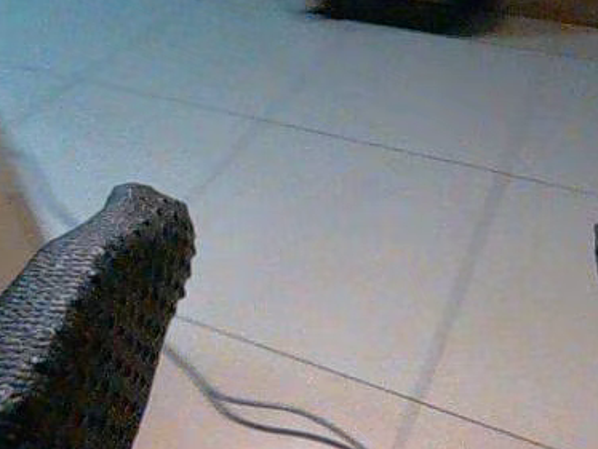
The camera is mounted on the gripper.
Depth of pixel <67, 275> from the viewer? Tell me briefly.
The estimated depth of pixel <67, 275> from the camera is 7.4 cm.
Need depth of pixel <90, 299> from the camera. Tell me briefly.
Pixel <90, 299> lies at roughly 7.2 cm from the camera.
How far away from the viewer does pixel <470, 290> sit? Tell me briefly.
In this image, the depth of pixel <470, 290> is roughly 106.4 cm.
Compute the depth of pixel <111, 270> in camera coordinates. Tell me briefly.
Pixel <111, 270> lies at roughly 7.7 cm from the camera.
